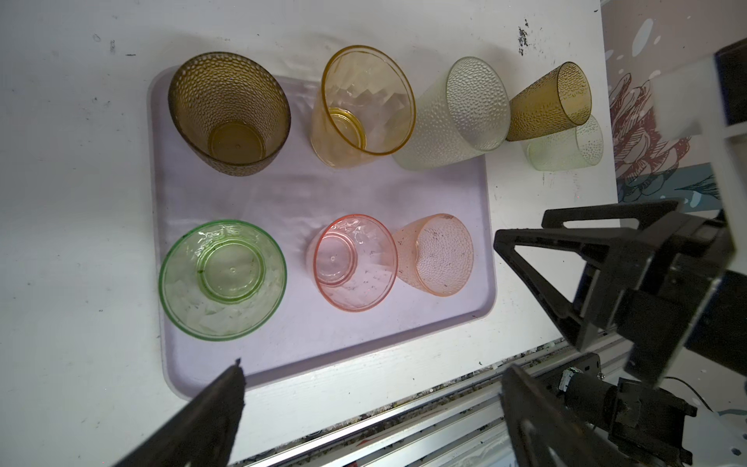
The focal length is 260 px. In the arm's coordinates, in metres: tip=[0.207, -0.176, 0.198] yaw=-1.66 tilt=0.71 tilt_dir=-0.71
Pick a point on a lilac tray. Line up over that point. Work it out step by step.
Lilac tray: pixel (291, 198)
Where the gripper would land: (285, 299)
Offset right in the picture ≈ 0.004 m
Offset up in the picture ≈ 0.095 m
Picture right, in the arm's axes = (cos(yaw), sin(yaw)) = (cos(-1.66), sin(-1.66)) = (-0.089, -0.996)
Picture up, in the arm's axes = (-sin(yaw), cos(yaw)) = (0.996, -0.089)
Move = offset right * picture right + offset up * picture up = 0.004 * (-0.089, -0.996) + 0.095 * (0.996, -0.089) = (0.094, -0.012) m
Goal = tip + move = (0.207, -0.176) + (0.094, -0.012) = (0.301, -0.188) m
Length of the move = sqrt(0.094^2 + (-0.012)^2) = 0.095 m
Lined up already (within 0.02 m)? 0.095 >= 0.02, so no
